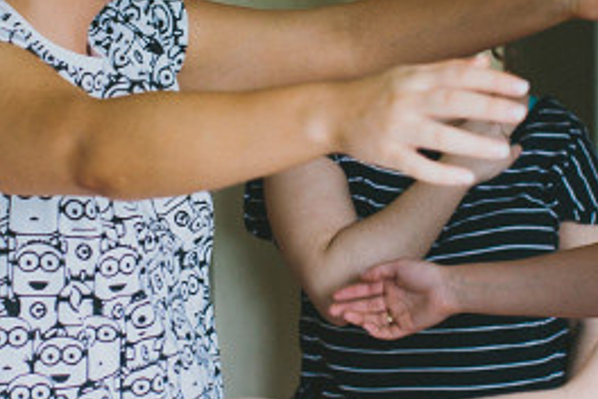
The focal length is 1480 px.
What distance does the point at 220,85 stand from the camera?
1.94 m

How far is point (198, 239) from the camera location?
1740 mm

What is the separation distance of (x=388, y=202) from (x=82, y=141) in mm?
819

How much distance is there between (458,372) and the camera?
1.95 metres

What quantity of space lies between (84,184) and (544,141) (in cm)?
94

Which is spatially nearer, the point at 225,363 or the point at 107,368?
the point at 107,368

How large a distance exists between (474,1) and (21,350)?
738mm

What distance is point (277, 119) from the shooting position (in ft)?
3.85

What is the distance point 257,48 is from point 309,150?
781 millimetres

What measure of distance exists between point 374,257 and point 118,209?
16.1 inches

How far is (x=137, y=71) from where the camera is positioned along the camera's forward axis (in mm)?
1743

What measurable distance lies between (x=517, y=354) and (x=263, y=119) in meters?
0.89

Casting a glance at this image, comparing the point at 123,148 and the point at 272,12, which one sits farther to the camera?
the point at 272,12

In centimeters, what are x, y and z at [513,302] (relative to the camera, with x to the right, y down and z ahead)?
(26, 12, 179)

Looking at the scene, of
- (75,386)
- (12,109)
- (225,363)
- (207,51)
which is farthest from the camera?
(225,363)

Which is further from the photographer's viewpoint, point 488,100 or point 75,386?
point 75,386

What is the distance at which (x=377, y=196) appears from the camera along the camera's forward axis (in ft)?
6.57

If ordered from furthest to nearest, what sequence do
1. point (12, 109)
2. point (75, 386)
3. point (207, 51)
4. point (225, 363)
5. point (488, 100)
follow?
point (225, 363) → point (207, 51) → point (75, 386) → point (12, 109) → point (488, 100)

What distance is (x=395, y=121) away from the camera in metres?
1.11

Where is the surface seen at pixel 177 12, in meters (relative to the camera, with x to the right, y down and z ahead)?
(-0.15, -0.24, 1.87)

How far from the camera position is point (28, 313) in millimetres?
1571

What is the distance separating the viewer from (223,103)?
3.97 ft

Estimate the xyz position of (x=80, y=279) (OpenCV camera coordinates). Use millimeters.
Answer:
(-233, 86, 1590)
